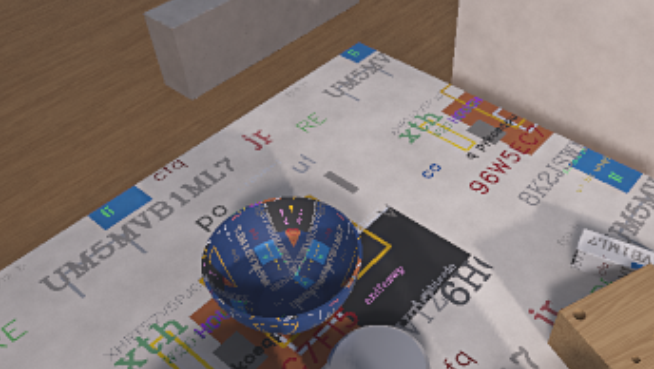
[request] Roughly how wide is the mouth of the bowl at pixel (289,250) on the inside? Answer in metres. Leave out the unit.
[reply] 0.130
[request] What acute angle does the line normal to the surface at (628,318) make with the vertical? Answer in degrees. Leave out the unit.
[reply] 0
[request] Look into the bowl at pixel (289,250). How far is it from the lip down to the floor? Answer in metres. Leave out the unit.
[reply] 0.071
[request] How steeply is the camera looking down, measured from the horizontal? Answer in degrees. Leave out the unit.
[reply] 44
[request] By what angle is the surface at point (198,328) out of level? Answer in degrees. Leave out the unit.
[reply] 0
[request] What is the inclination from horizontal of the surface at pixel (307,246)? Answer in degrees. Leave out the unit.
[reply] 59
